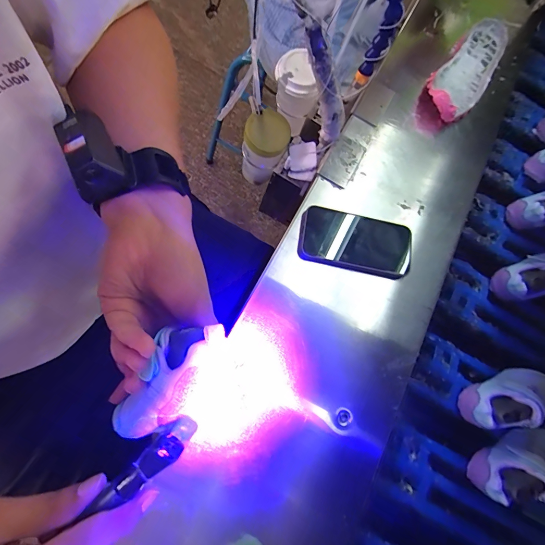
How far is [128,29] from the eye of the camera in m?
0.302

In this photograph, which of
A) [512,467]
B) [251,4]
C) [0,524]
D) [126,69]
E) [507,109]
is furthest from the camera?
[251,4]

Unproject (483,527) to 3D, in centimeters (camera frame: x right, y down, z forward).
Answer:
(29.4, 35.5, 44.8)

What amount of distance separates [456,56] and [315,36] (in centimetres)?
35.3

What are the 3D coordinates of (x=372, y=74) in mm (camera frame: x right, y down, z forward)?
(172, -340, 552)

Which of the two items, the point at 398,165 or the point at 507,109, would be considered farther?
the point at 507,109

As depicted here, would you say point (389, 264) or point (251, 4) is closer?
point (389, 264)

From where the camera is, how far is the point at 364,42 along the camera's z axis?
2.406 ft

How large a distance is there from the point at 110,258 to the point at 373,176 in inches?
16.45

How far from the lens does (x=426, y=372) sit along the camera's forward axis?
48.0cm

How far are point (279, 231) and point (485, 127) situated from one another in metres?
0.778

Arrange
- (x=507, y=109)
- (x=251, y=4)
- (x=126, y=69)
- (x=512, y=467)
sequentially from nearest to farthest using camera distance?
1. (x=126, y=69)
2. (x=512, y=467)
3. (x=507, y=109)
4. (x=251, y=4)

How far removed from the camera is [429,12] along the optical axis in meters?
0.654

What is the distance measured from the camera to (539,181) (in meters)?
0.603

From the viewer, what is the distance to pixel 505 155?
628mm

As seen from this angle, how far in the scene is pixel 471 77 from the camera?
59.7 centimetres

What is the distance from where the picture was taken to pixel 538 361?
1.708 feet

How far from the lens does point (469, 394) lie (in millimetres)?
464

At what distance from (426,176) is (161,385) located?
50.9 centimetres

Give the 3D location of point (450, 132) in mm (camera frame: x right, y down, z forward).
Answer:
(314, -246, 566)

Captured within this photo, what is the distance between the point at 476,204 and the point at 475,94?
196mm

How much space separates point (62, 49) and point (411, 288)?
0.462 meters

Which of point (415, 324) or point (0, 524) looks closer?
point (0, 524)
